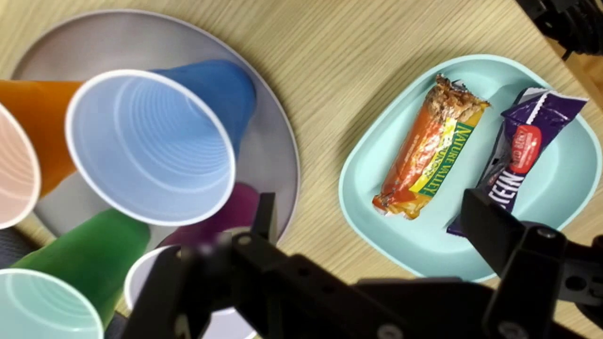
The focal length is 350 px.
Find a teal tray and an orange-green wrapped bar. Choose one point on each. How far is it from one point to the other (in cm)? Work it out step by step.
Teal tray: pixel (405, 259), depth ≈ 33.7 cm
Orange-green wrapped bar: pixel (431, 150), depth ≈ 27.6 cm
Gap across the image ≈ 10.3 cm
Depth gap = 33.7 - 27.6 = 6.1 cm
Total distance = √(gap across the image² + depth gap²) = √(10.3² + 6.1²) = 12.0 cm
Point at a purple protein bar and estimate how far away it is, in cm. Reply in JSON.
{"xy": [541, 127], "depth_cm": 25.5}
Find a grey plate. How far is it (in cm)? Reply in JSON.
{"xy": [277, 136], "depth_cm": 30.4}
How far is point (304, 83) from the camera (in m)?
0.290
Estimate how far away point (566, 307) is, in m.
0.364
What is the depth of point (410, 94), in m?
0.276
